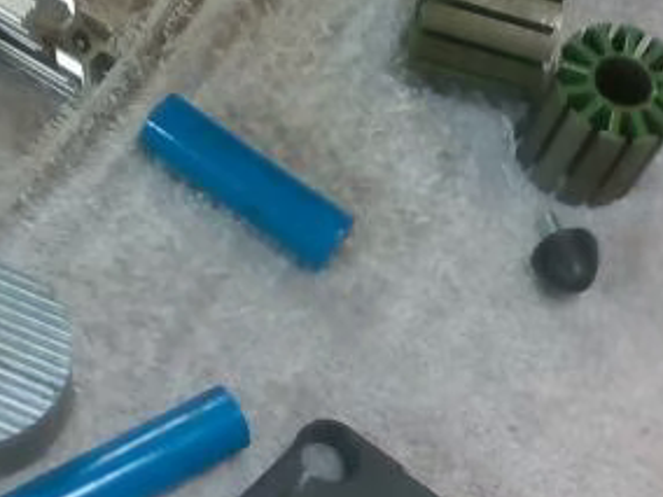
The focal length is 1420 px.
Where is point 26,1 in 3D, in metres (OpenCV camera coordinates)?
(-0.086, -0.070, 0.402)

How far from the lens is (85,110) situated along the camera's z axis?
41.1 cm

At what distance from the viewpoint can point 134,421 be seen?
37.5 cm

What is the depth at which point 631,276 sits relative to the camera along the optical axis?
1.383 feet

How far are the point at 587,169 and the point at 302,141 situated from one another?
0.084m

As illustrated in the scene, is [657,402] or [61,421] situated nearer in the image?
[61,421]

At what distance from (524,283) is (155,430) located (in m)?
0.120

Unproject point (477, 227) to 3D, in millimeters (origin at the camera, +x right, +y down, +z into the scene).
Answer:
(43, -6, 419)

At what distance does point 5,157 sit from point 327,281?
3.83 inches

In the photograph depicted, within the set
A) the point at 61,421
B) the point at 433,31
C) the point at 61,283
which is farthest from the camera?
the point at 433,31

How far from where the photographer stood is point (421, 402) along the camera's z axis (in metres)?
0.392

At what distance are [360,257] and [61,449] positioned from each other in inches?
3.94

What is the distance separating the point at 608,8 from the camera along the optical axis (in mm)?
465

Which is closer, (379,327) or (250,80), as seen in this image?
(379,327)

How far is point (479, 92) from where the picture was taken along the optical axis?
1.436 ft

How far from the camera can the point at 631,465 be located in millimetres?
394

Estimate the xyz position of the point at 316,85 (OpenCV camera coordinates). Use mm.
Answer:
(-5, -50, 432)

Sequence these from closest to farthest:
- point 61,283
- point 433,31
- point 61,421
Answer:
point 61,421, point 61,283, point 433,31

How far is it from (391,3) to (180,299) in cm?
12.5

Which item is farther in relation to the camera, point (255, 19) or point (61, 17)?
point (255, 19)

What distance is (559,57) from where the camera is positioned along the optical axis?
0.445 meters

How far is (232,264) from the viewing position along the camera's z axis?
400mm

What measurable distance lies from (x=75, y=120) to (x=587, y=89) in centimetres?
14.6
